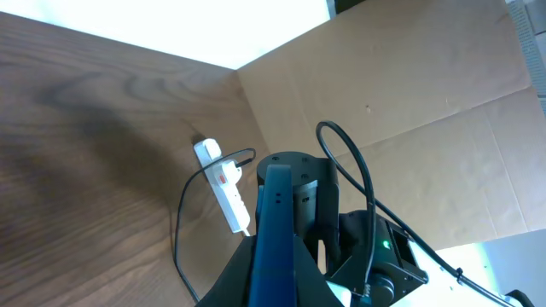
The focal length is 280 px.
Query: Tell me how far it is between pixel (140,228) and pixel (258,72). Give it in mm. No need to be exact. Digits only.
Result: 693
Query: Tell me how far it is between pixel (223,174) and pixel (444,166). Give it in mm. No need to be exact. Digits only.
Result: 677
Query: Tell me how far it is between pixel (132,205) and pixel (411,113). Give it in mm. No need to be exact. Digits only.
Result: 779
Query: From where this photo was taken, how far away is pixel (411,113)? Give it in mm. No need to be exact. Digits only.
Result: 831
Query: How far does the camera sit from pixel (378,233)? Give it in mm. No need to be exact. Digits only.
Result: 259
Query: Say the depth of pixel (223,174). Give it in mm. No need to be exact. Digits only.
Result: 548
